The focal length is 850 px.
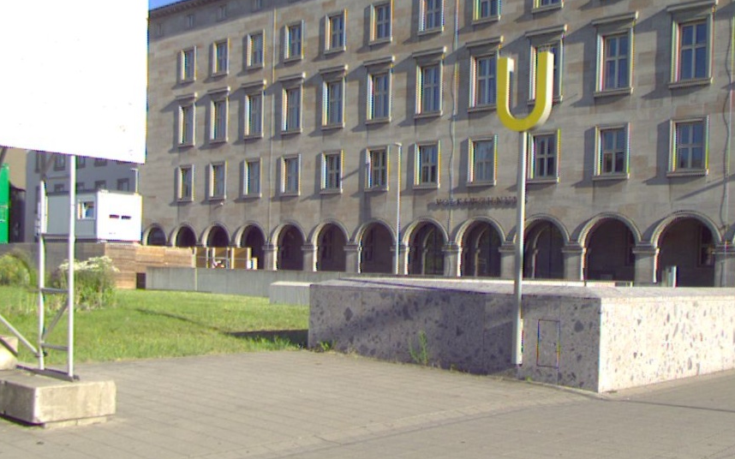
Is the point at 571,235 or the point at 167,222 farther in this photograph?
the point at 167,222

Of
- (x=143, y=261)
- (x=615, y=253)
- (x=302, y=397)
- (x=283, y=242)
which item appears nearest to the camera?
(x=302, y=397)

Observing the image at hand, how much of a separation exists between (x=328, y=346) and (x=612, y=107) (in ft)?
99.9

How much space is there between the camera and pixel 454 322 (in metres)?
12.6

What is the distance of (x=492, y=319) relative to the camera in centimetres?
1224

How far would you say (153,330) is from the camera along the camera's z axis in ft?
50.9

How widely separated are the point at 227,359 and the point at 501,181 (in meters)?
34.0

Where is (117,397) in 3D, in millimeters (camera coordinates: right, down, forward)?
(-2554, 1653, 8501)

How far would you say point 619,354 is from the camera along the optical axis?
37.7 ft

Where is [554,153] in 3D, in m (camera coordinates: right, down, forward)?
(9.92, -3.83, 46.18)

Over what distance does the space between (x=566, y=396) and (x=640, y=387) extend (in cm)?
168

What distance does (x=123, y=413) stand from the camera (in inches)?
303

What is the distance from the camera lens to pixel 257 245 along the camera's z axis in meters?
61.6

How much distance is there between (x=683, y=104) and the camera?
1534 inches

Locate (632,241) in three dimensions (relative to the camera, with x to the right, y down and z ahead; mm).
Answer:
(13404, 632, 43840)

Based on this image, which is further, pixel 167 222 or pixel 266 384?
pixel 167 222

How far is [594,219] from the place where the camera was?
1626 inches

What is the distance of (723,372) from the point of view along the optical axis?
14073mm

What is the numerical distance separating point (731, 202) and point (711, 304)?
25.2 meters

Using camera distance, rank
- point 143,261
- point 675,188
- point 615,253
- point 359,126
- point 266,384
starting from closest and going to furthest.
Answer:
point 266,384, point 675,188, point 615,253, point 143,261, point 359,126

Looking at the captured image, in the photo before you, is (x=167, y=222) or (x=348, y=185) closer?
(x=348, y=185)

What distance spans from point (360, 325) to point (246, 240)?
160 ft

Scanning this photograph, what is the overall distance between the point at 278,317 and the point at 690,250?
2841 centimetres
